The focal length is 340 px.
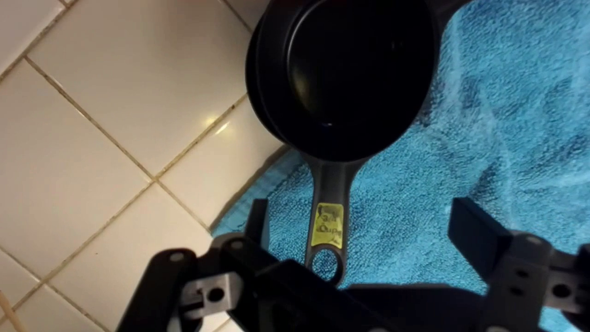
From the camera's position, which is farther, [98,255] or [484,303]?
[98,255]

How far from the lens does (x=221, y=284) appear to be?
114mm

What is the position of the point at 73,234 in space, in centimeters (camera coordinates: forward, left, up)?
(23.3, 15.5, -4.6)

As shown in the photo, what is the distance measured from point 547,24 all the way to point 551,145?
0.078 m

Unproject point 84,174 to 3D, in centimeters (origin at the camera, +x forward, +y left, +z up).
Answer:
(22.2, 14.0, -0.4)

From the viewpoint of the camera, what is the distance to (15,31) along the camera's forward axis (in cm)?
19.8

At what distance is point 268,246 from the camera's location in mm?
148

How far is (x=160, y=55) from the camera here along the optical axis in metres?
0.205

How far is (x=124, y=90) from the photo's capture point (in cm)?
21.0

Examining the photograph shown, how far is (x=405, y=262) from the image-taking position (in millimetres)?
246

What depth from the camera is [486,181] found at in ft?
0.719

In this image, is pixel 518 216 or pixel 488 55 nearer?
pixel 488 55

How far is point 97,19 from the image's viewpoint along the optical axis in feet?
0.653

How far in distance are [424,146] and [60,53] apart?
0.234 metres

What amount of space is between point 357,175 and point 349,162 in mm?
53

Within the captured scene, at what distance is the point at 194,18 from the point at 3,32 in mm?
111

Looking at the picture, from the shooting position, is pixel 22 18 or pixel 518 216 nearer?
pixel 22 18

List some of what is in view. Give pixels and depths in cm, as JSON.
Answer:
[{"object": "yellow label", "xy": [328, 225], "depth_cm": 19.5}]
